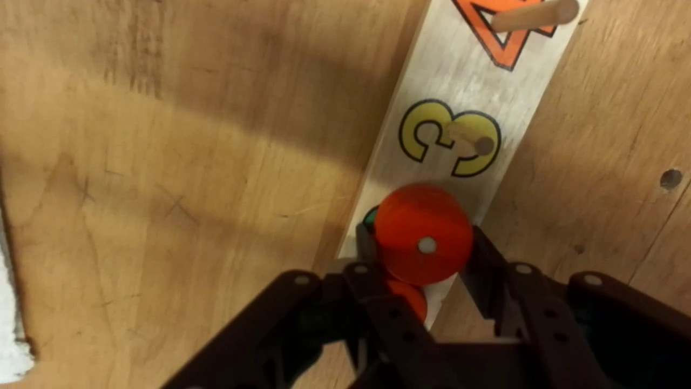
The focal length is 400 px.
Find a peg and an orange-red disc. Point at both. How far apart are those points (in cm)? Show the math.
Peg: pixel (427, 245), depth ≈ 14.7 cm
Orange-red disc: pixel (413, 218), depth ≈ 14.5 cm
Difference across the image ≈ 1.1 cm
Depth difference = 14.7 - 14.5 = 0.2 cm
Straight-line distance = √(difference across the image² + depth difference²) = √(1.1² + 0.2²) = 1.1 cm
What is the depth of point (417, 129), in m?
0.15
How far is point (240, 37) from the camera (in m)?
0.15
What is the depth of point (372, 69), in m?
0.16
